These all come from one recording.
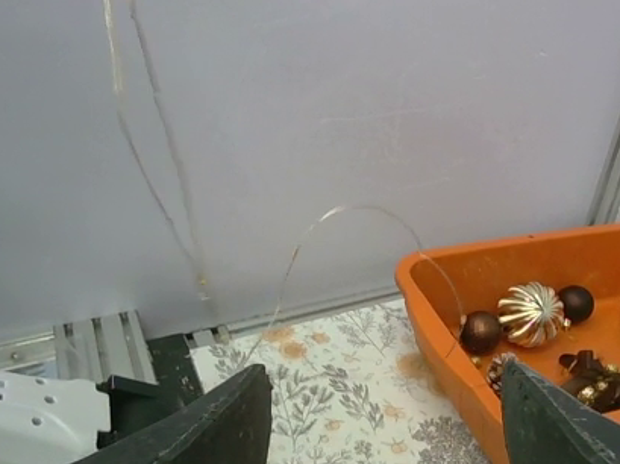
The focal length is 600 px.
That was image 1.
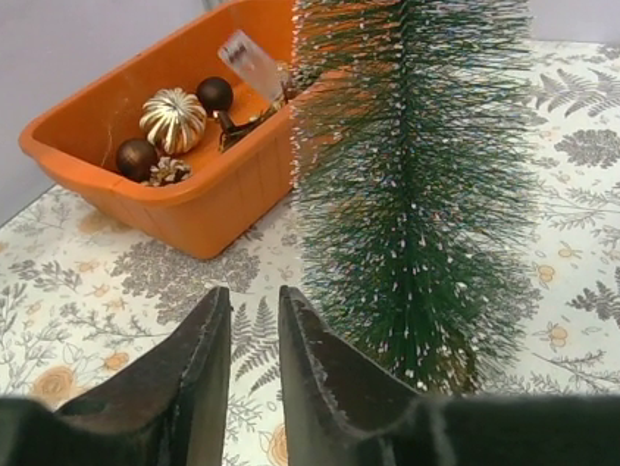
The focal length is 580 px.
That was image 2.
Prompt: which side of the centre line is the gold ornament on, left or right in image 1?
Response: right

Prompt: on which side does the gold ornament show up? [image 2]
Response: left

